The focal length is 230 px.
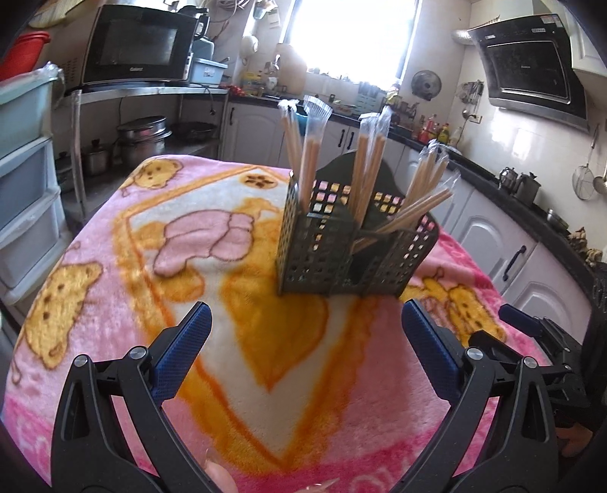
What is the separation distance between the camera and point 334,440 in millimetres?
138

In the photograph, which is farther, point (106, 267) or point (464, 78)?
point (464, 78)

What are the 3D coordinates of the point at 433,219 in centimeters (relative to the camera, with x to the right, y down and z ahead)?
(16.0, -2.8, 25.5)

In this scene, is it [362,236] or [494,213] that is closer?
[362,236]

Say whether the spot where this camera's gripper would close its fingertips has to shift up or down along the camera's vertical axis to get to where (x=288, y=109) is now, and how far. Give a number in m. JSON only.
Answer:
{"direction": "up", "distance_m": 0.168}

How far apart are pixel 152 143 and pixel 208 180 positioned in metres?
0.535

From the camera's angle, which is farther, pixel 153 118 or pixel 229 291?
pixel 153 118

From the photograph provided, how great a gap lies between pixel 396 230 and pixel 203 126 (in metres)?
1.469

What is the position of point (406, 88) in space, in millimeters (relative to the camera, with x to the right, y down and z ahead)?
(921, -1373, 1607)

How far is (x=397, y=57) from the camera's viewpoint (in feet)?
5.029

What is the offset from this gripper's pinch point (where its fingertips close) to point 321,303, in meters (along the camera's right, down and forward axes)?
(0.022, 0.037, 0.137)

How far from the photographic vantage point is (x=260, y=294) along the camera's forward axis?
258mm

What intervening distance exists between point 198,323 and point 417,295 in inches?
12.39

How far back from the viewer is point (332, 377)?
192 mm

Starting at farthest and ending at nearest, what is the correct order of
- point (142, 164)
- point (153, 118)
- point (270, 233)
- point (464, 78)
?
1. point (464, 78)
2. point (153, 118)
3. point (142, 164)
4. point (270, 233)

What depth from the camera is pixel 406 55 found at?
1.498m

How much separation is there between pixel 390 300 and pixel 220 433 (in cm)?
25.8

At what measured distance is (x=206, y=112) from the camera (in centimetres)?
136.3

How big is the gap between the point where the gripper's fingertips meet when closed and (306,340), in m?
0.111

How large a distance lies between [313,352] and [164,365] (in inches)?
6.81

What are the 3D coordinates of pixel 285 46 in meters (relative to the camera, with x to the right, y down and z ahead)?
(-0.149, -1.675, 1.485)

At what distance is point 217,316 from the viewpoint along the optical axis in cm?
22.0

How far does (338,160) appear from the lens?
0.257 m

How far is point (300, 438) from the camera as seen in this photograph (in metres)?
0.137

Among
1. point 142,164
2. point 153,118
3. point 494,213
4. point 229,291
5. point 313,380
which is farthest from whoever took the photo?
point 153,118

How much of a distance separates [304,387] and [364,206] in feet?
0.572

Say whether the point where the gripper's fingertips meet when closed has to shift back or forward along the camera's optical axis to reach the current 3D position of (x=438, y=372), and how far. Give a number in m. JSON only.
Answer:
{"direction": "back", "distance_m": 0.067}
